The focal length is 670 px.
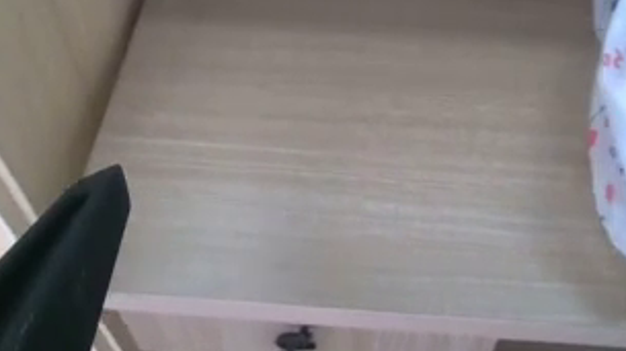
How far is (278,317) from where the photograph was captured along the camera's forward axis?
41.8 centimetres

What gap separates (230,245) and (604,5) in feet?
1.116

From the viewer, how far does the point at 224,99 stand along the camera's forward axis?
1.675 feet

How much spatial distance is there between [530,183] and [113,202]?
0.392 m

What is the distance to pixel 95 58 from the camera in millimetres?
518

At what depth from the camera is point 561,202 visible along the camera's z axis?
45.9cm

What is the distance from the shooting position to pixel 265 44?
1.797 ft

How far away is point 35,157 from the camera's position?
0.445 m

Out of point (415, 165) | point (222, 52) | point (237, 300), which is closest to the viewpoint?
point (237, 300)

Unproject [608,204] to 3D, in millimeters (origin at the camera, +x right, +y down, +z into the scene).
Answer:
(184, 18, 414)

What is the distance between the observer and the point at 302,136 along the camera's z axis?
0.491 metres

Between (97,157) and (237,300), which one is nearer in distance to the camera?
(237,300)

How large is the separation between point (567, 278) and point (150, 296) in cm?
26.3

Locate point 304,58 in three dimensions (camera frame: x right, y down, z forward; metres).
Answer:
(-0.006, -0.092, 0.539)

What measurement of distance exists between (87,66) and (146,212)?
5.18 inches

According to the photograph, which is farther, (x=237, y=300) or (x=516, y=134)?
(x=516, y=134)

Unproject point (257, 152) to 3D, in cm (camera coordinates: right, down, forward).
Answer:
(-3.9, -1.5, 48.1)

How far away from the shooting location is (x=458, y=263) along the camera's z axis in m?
0.429

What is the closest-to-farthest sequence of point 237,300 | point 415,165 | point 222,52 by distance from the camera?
1. point 237,300
2. point 415,165
3. point 222,52

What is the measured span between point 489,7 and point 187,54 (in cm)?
25.7

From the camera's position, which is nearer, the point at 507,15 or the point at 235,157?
the point at 235,157

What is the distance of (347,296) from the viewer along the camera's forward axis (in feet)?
1.359

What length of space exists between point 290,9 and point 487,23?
0.541ft
